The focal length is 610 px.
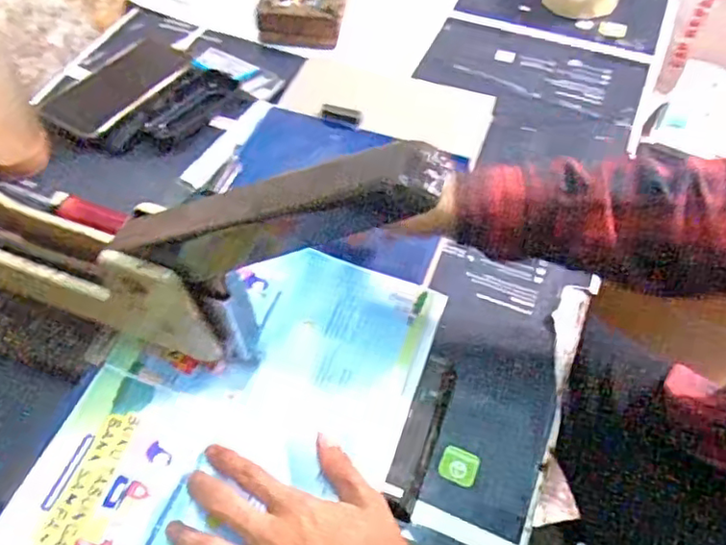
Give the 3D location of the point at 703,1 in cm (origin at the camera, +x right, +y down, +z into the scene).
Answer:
(76.1, -60.8, 142.0)

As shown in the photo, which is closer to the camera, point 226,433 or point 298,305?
point 226,433

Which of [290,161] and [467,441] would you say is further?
[290,161]

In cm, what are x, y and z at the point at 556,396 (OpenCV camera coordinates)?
(14.8, 9.5, 47.9)

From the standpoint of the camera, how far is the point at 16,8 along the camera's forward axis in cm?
61.9

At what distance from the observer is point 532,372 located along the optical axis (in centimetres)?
48.9

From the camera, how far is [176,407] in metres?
0.43

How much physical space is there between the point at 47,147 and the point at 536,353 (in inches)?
19.61

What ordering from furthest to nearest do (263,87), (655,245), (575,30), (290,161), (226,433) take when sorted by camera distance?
1. (575,30)
2. (263,87)
3. (290,161)
4. (226,433)
5. (655,245)

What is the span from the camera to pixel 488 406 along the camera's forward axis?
0.47 metres

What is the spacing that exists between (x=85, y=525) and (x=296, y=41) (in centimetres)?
54.3

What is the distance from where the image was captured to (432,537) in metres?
0.42

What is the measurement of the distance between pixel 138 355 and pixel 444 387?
231 mm

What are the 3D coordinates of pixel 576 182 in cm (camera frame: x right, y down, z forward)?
(12.9, -5.5, 37.8)

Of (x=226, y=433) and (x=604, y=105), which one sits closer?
(x=226, y=433)

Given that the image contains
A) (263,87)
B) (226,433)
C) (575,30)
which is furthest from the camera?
(575,30)

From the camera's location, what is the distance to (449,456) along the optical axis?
0.45 meters

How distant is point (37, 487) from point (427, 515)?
0.27 m

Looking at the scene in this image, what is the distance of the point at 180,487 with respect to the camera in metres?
0.40

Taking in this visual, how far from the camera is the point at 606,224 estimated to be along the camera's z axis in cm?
37.9

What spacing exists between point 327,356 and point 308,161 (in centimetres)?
21.8

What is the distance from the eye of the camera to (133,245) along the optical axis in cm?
34.6

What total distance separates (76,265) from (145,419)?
128mm
